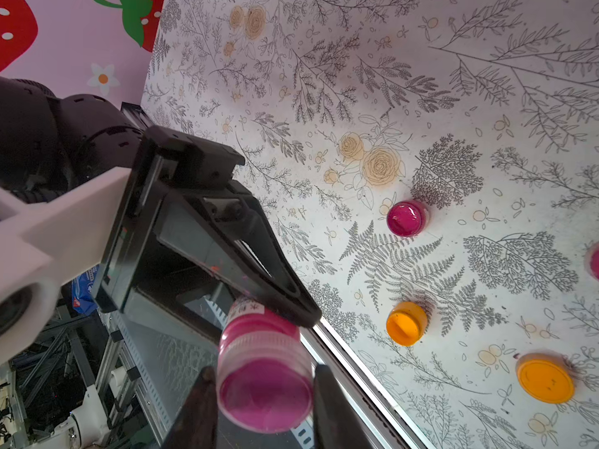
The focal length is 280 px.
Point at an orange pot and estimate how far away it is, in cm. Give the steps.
Position in the image: (406, 324)
Edge pixels: (395, 342), (418, 305)
Apparent size = sqrt((418 - 395)^2 + (342 - 305)^2) = 44 px
Real size: about 4.2 cm
Distance from the camera = focal length * real size / apparent size = 280 * 4.2 / 44 = 26.7 cm
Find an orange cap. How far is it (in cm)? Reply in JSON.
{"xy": [546, 377], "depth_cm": 22.4}
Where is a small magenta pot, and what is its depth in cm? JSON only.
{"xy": [406, 218], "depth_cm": 26.0}
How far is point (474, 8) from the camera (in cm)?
23.8
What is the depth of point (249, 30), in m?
0.396
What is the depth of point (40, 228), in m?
0.091
